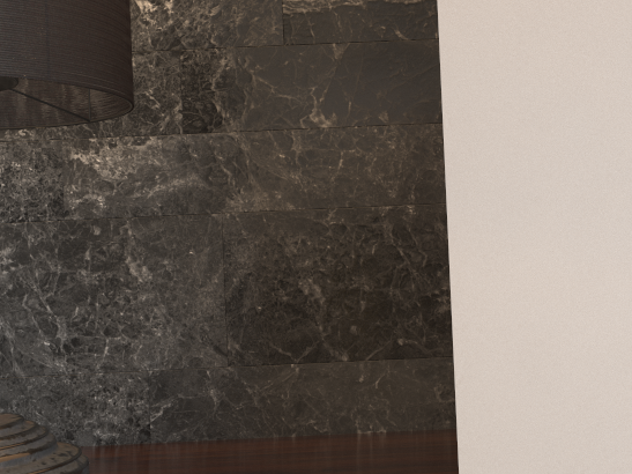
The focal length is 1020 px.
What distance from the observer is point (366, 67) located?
187cm

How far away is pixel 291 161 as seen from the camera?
6.18 ft

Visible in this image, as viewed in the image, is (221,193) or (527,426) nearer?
(527,426)

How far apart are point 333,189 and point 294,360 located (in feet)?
1.05

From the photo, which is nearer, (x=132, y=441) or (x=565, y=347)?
(x=565, y=347)

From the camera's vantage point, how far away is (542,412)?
0.87m

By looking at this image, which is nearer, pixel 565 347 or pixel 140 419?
pixel 565 347

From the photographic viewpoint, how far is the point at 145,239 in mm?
1921

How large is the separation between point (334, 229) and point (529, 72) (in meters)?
1.01

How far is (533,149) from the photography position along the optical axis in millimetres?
874

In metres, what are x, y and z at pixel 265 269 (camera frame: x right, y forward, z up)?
(-0.09, 1.89, -0.06)

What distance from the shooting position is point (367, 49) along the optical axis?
1.87 m

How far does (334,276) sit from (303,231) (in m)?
0.10

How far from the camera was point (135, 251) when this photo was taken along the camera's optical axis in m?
1.92

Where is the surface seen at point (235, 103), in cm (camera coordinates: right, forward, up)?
(-14, 190, 24)

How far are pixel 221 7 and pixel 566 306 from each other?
1.21 meters

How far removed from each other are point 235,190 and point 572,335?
1.11 metres

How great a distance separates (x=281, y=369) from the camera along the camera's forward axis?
188cm

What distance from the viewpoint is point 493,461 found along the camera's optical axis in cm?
87

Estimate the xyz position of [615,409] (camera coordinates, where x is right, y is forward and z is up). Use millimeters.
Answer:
(261, 866, -152)

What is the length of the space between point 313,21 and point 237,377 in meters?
0.66
